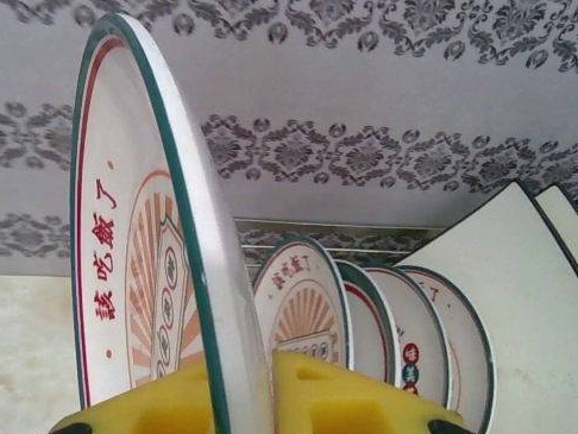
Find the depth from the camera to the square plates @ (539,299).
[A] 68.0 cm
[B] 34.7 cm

[B] 34.7 cm

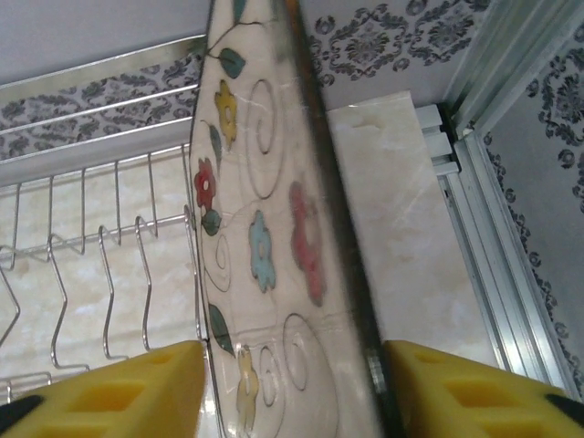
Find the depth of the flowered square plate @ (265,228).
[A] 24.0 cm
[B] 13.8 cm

[B] 13.8 cm

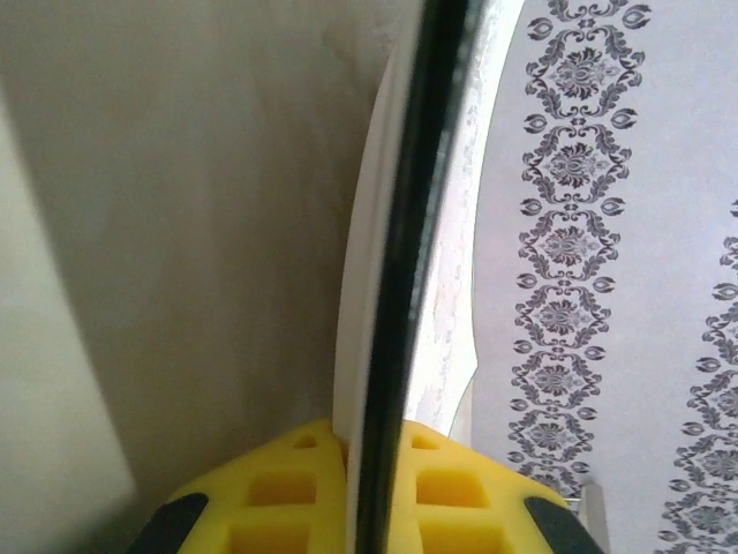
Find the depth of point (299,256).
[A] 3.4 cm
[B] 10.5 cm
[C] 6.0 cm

[B] 10.5 cm

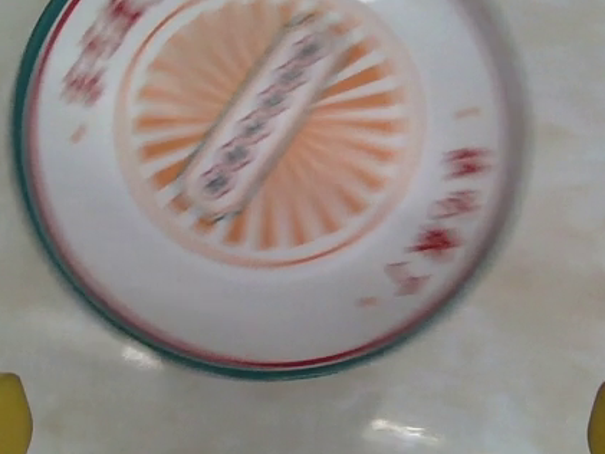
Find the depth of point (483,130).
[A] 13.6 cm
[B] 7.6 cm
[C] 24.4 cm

[C] 24.4 cm

